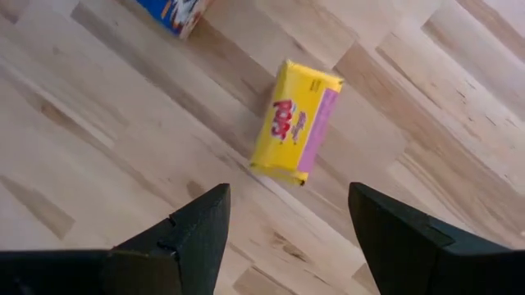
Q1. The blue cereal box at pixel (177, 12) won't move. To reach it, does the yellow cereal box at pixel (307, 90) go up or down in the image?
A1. Up

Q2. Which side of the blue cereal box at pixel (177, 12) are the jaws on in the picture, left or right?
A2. Right

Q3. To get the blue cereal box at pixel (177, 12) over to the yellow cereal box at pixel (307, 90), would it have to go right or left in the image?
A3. Right

